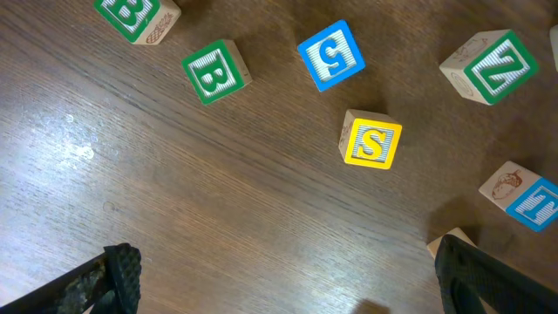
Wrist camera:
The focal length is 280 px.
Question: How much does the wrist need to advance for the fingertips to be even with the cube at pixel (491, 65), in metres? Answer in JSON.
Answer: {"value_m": 0.092}

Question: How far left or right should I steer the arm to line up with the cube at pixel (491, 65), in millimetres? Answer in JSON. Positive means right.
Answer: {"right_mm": 119}

